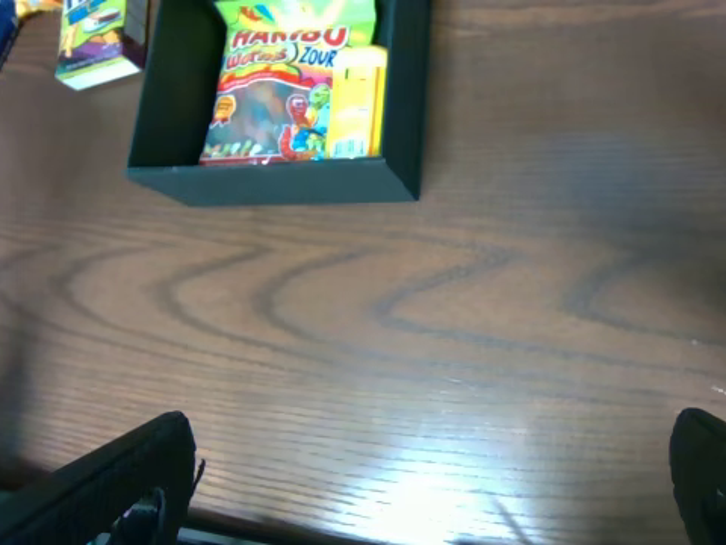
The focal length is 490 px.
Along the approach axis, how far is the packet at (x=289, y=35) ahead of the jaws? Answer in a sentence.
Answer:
For the fingertips to be even with the packet at (x=289, y=35), the arm must advance 14.7 inches.
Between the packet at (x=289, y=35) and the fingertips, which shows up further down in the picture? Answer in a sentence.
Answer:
The fingertips are further down in the picture.
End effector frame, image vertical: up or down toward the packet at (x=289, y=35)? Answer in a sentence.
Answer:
In the wrist camera frame, the gripper points at the packet at (x=289, y=35) by going up.
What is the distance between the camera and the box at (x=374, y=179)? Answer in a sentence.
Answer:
Along the camera's viewing axis, the box at (x=374, y=179) is 13.0 inches out.
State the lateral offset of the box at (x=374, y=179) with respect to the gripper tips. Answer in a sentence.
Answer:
The left-right offset of the box at (x=374, y=179) with respect to the end effector is 1.4 inches to the left.
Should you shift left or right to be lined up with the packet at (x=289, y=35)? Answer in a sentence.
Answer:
In the photo, the packet at (x=289, y=35) is found to the left of the gripper.
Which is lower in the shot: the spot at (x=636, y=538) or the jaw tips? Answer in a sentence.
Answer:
The spot at (x=636, y=538) is lower in the shot.
